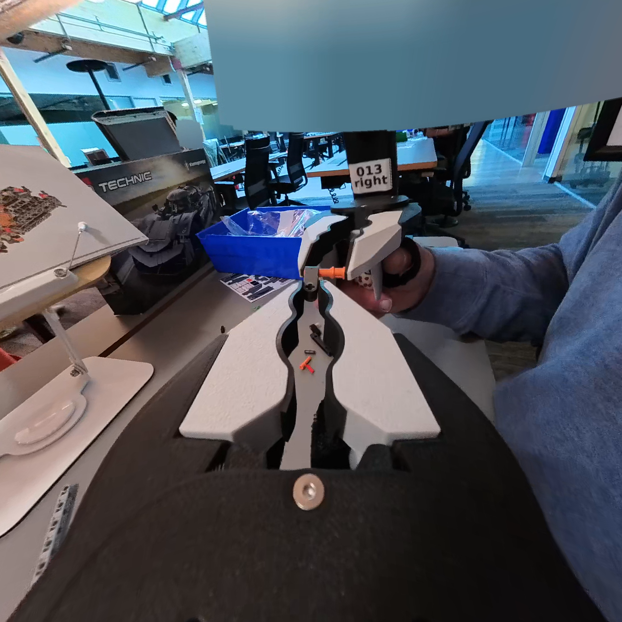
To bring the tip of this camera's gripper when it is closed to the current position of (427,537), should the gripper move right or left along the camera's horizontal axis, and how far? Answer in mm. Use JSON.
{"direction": "right", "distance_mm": 19}

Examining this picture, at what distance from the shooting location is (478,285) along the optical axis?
298 millimetres

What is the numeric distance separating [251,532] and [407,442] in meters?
0.04

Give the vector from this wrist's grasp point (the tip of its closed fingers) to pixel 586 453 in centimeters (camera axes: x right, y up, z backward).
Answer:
(17.1, -10.4, -1.1)

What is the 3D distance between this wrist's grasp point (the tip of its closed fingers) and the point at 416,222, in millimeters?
105

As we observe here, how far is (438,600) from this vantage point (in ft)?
0.12

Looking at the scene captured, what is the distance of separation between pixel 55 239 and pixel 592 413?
0.53 metres

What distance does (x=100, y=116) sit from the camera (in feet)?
2.09

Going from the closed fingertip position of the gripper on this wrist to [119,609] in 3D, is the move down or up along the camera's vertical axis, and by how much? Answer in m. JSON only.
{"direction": "down", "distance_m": 0.058}

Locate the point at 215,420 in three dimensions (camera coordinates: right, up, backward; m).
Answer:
(-0.024, -0.028, -0.066)

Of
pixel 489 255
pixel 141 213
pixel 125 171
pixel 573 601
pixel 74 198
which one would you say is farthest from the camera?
pixel 141 213

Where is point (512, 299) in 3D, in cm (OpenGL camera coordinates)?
(23.3, 1.4, -30.1)

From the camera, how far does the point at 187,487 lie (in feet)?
0.16

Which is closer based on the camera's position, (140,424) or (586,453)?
(140,424)

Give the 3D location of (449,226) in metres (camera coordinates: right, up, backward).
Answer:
(1.346, 0.820, -2.536)

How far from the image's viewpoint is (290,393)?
0.07 meters

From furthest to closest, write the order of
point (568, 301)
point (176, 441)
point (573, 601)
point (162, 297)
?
point (162, 297) > point (568, 301) > point (176, 441) > point (573, 601)

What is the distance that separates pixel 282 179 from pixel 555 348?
3542 mm

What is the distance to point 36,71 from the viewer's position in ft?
14.72

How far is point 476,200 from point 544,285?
3531mm

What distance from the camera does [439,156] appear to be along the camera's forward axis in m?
2.27

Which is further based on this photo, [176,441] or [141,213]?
[141,213]

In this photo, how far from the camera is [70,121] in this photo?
485.2 centimetres

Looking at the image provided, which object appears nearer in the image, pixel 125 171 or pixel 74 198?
pixel 74 198

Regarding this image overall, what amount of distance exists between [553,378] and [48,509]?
47.6 cm

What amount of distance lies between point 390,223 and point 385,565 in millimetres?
176

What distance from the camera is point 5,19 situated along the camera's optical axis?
3.89 meters
